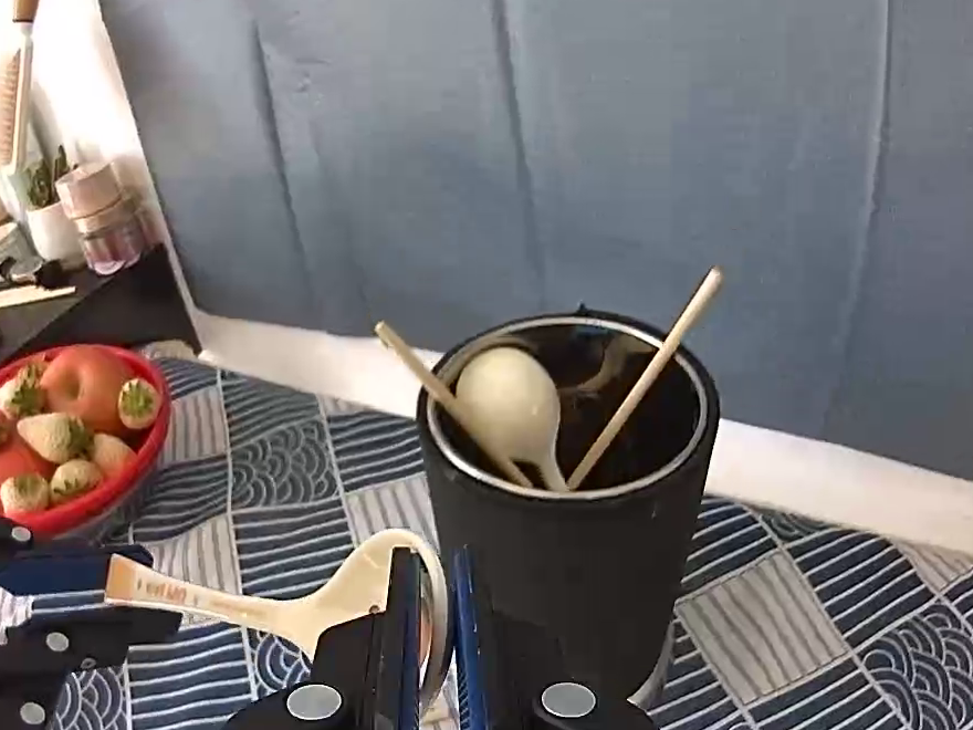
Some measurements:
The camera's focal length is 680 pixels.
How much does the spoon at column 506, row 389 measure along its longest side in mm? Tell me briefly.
The estimate for the length of the spoon at column 506, row 389 is 57 mm.
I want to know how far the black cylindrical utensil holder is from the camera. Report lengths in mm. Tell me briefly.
In camera coordinates, the black cylindrical utensil holder has a depth of 208 mm.
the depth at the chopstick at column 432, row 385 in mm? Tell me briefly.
In camera coordinates, the chopstick at column 432, row 385 has a depth of 236 mm.
